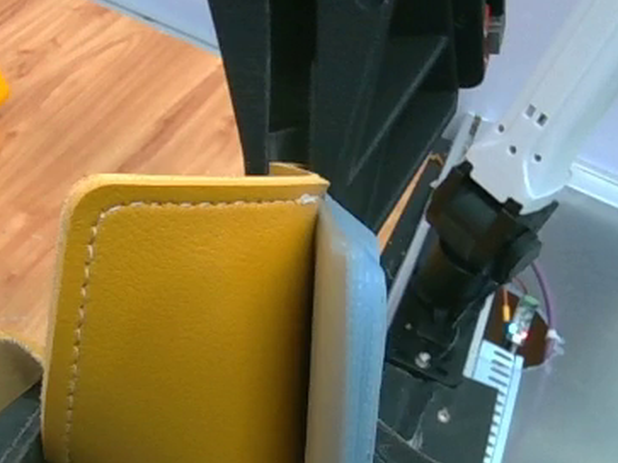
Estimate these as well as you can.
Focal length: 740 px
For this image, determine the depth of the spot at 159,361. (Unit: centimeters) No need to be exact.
It's roughly 10 centimeters from the lens.
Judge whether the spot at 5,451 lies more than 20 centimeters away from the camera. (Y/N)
N.
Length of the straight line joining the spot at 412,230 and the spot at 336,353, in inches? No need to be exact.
About 26 inches.
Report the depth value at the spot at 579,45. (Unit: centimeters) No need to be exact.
Estimated at 51 centimeters.
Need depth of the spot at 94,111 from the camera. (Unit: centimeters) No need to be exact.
Approximately 75 centimeters.
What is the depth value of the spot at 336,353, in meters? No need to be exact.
The camera is 0.09 meters from the spot at 336,353.
